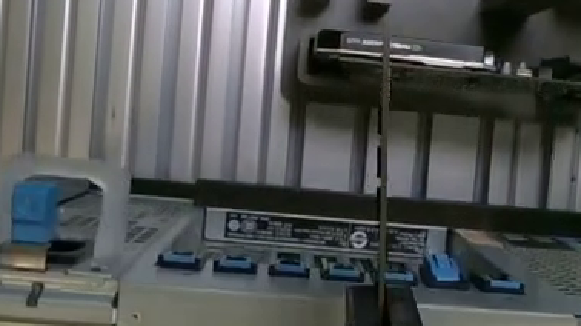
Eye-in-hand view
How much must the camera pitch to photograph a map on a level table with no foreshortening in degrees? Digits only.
5
